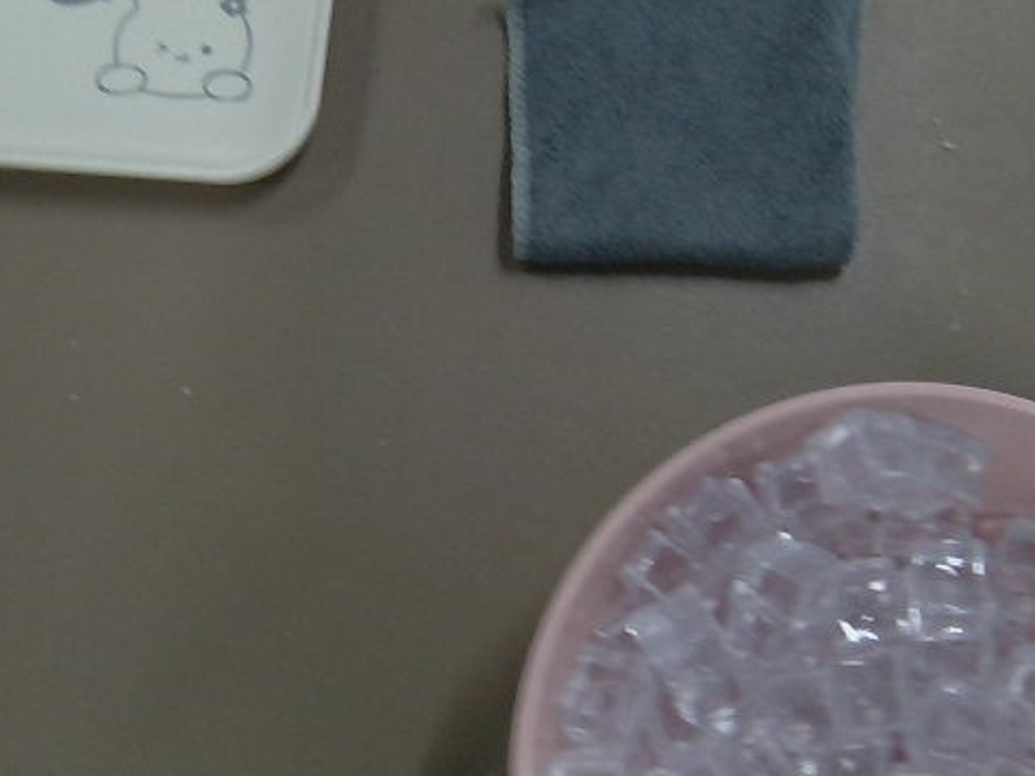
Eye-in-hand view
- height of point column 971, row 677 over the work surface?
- Around 0.056 meters.
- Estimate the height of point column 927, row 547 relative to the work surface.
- Around 0.062 meters.
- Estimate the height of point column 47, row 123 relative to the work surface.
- Around 0.000 meters.
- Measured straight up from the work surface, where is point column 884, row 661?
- Around 0.052 meters.
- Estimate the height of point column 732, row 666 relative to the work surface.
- Around 0.054 meters.
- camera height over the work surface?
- Around 0.361 meters.
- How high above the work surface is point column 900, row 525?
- Around 0.064 meters.
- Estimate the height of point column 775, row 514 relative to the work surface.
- Around 0.067 meters.
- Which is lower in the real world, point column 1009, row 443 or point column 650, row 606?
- Point column 650, row 606.
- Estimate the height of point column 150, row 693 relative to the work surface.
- Around 0.000 meters.
